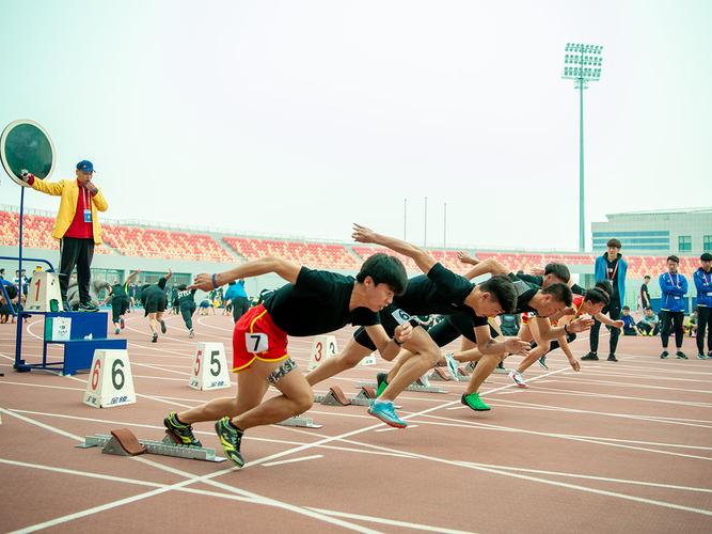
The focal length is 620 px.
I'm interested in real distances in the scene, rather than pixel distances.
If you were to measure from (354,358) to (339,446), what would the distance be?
49.7 inches

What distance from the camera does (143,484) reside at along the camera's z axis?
3867 millimetres

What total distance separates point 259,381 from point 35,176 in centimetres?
640

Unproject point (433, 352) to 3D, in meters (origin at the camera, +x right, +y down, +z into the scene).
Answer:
(0.76, 0.84, 6.14)

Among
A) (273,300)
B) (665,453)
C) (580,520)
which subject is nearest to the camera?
(580,520)

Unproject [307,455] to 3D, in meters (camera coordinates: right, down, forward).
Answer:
(-0.37, 1.45, 4.81)

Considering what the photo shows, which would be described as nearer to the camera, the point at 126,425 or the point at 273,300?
the point at 273,300

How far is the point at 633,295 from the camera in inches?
1969

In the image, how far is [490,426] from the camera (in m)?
6.26

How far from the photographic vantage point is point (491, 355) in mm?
6585

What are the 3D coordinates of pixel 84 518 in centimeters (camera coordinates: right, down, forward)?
(-140, 130, 321)

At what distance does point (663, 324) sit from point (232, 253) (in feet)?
167

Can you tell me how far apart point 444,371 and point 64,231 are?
624 cm

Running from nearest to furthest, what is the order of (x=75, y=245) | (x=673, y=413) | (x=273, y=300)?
1. (x=273, y=300)
2. (x=673, y=413)
3. (x=75, y=245)

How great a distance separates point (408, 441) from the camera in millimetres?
5466

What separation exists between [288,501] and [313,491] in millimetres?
260

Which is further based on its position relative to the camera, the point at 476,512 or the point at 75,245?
the point at 75,245

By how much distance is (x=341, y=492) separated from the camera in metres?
3.85

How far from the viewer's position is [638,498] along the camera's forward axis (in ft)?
12.9

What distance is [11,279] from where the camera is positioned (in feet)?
126

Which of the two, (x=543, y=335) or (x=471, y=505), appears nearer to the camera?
(x=471, y=505)

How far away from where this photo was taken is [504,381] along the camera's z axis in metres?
10.4

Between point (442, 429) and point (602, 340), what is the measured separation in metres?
19.1
